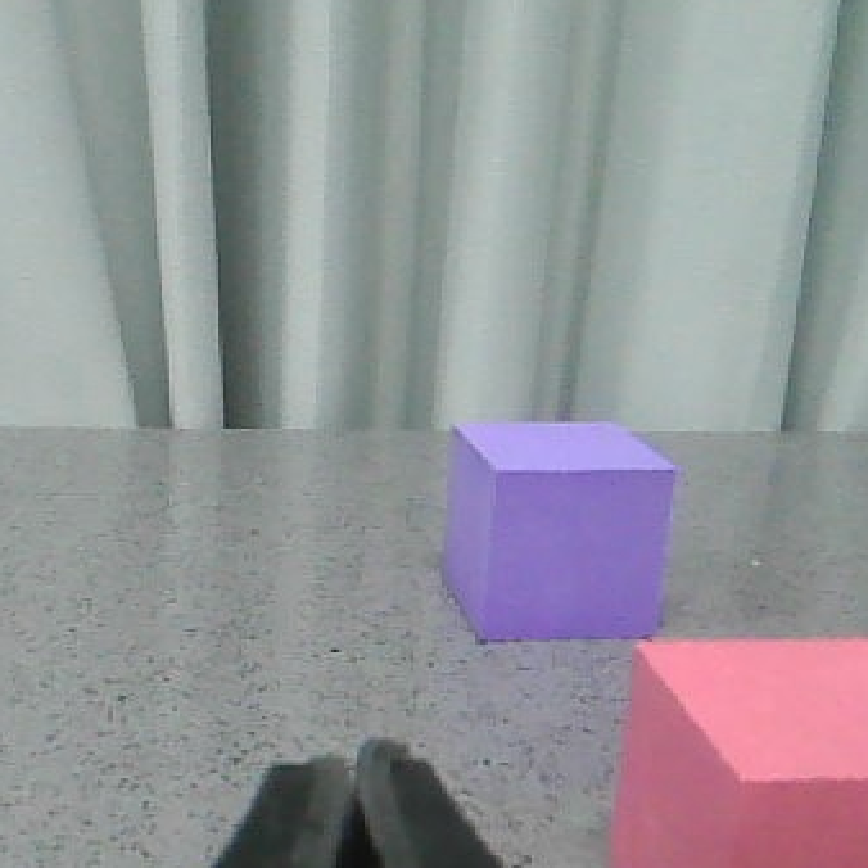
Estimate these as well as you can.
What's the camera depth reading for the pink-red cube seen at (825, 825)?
about 9.1 inches
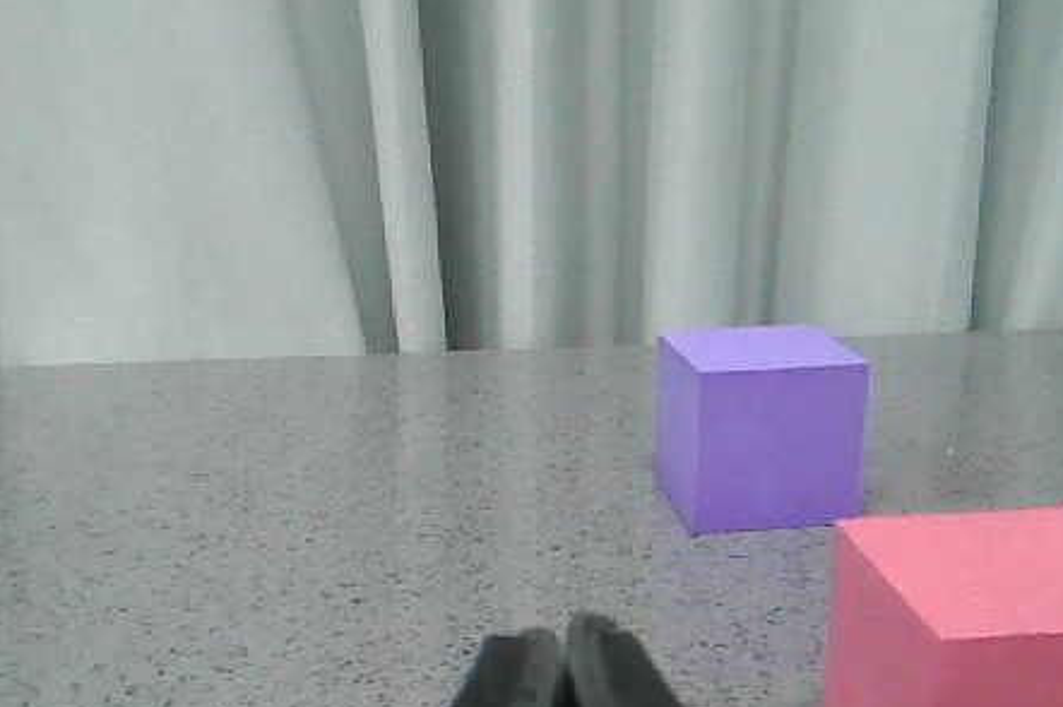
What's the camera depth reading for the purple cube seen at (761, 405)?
about 15.8 inches
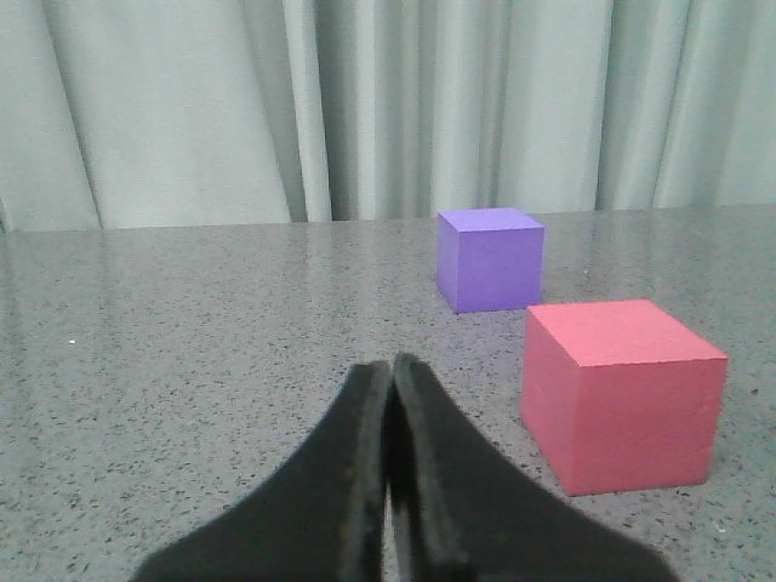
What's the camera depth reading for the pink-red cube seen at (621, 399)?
about 9.0 inches
